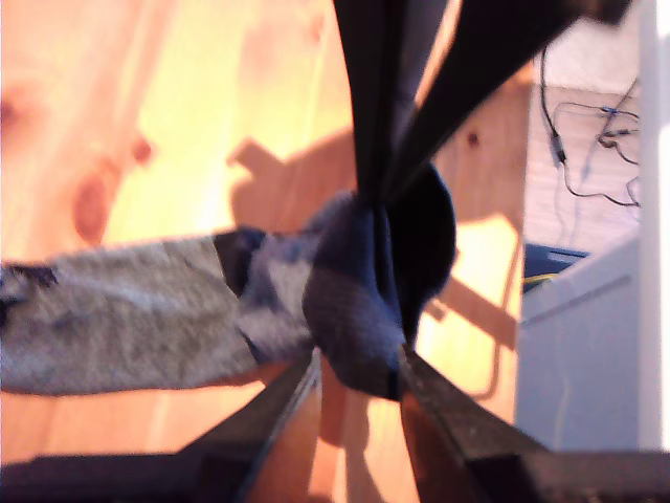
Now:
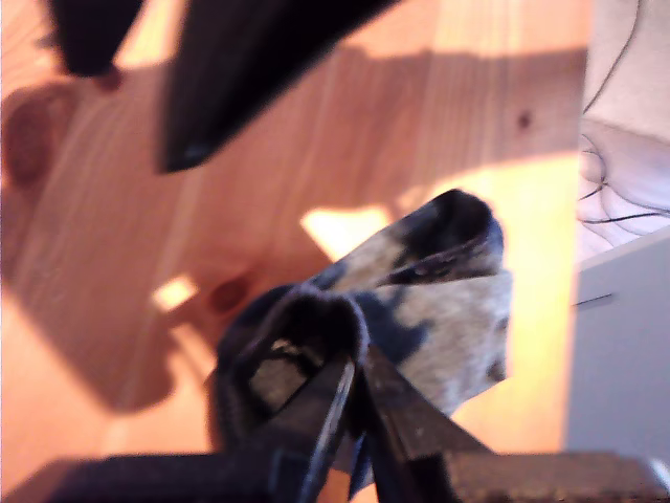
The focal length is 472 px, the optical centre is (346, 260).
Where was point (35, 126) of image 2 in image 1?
[93, 194]
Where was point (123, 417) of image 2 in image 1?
[165, 397]
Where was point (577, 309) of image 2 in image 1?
[603, 296]
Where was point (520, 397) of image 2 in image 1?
[479, 369]
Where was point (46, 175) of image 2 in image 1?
[103, 228]
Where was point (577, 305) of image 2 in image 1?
[602, 292]
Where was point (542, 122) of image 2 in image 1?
[490, 138]
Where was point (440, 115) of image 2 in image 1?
hidden
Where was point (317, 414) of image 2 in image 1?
on the gripper
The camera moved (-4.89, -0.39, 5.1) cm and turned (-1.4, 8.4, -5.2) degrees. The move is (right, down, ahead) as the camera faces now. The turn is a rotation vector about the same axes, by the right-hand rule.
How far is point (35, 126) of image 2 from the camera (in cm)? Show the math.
Match in image 1: (93, 194)
Lens distortion: small
Corrected for the turn = (93, 194) rotated by (1.4, -8.4, 5.2) degrees = (3, 147)
Shift in x = 3 - 35 = -32 px
Pixels from centre = 3 - 346 = -343 px
Depth = (focal length * move right - pixels from centre * move ahead) / shift = (472 * (-4.89) - (-343) * 5.1) / (-32) = (-2308.08 - (-1749.3)) / (-32) = -558.78 / (-32) = 17.5 cm
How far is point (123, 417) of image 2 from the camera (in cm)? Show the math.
Match in image 1: (165, 397)
Lens distortion: small
Corrected for the turn = (165, 397) rotated by (1.4, -8.4, 5.2) degrees = (70, 373)
Shift in x = 70 - 123 = -53 px
Pixels from centre = 70 - 346 = -276 px
Depth = (focal length * move right - pixels from centre * move ahead) / shift = (472 * (-4.89) - (-276) * 5.1) / (-53) = (-2308.08 - (-1407.6)) / (-53) = -900.48 / (-53) = 17.0 cm
